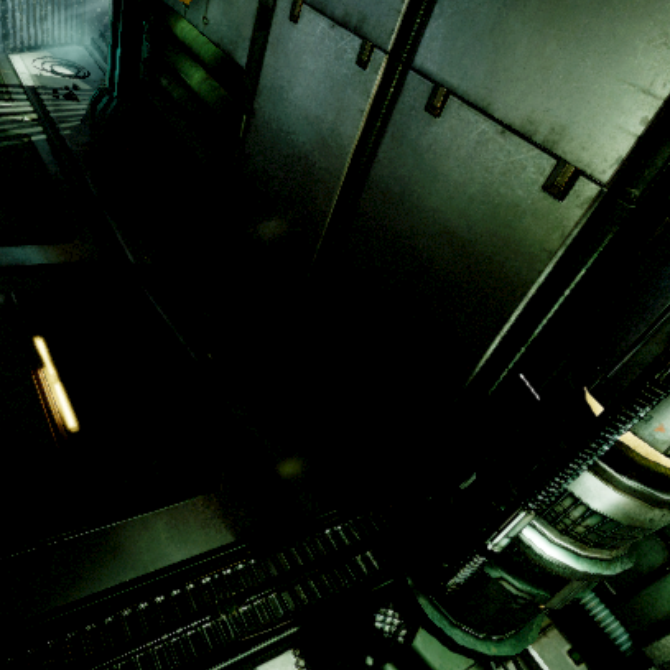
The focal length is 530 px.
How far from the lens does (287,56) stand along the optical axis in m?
4.58

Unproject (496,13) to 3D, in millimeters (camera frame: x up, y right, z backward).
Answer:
(1722, 845, -3073)

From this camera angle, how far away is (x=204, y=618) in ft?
8.00

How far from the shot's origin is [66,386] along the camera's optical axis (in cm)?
359

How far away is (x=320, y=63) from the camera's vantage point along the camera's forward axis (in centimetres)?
426

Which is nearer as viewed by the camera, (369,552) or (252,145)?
(369,552)

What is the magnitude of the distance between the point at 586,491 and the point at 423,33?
2.84m

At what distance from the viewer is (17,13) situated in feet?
34.4

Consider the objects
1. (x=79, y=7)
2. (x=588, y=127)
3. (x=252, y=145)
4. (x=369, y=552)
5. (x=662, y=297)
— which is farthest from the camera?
(x=79, y=7)

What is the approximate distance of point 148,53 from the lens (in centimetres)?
736

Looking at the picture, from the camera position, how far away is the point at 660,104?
252cm

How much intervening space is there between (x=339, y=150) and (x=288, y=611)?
10.7ft

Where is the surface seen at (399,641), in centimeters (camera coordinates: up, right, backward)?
(-166, 33, -280)

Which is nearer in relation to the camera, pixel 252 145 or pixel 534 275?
pixel 534 275

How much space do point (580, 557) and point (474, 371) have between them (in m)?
1.37

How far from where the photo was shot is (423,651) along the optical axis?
2.69m

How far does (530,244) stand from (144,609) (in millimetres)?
2763

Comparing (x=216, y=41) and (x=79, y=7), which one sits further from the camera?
(x=79, y=7)

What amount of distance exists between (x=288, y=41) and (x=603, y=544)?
4291 millimetres

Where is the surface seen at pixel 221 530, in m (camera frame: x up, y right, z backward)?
(-1.12, -0.66, -2.88)

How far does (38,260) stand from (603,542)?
203 inches

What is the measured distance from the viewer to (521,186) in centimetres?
307

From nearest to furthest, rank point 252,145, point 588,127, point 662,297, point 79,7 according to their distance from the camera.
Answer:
point 662,297 → point 588,127 → point 252,145 → point 79,7
